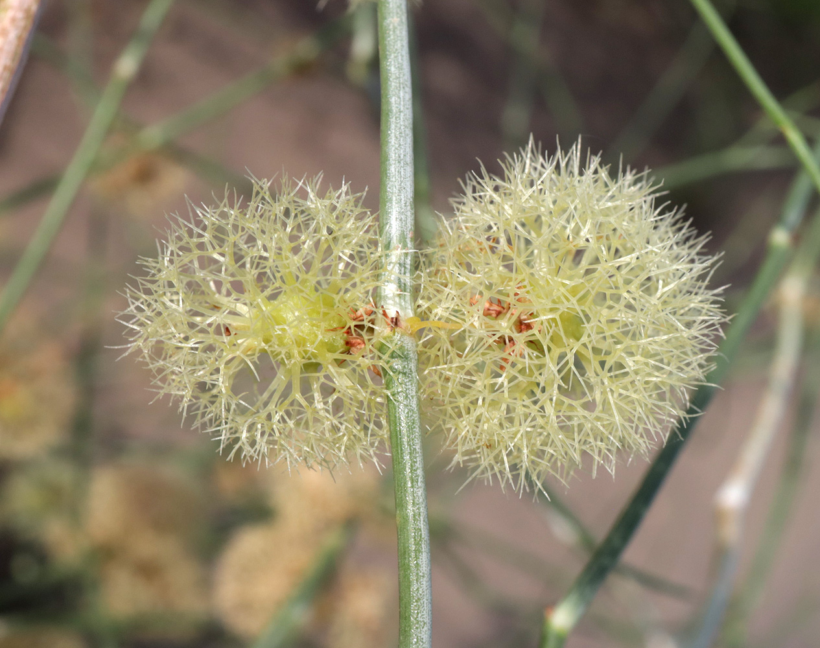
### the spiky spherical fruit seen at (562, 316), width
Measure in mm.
13 mm

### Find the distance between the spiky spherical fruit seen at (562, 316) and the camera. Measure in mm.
42 mm

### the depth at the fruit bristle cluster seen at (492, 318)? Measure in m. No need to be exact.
0.04 m

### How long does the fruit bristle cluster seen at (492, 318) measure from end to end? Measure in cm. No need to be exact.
3 cm

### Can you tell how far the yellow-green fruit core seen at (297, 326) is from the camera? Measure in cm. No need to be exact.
4 cm

